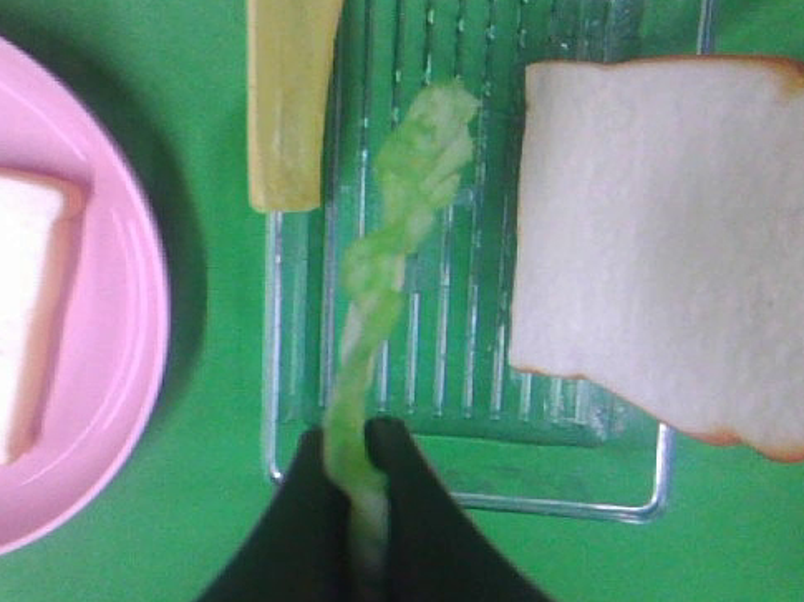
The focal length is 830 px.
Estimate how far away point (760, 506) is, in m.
0.321
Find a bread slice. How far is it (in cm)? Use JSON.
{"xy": [693, 266], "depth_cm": 22.9}
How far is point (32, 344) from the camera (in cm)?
30.6
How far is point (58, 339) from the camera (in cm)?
32.0
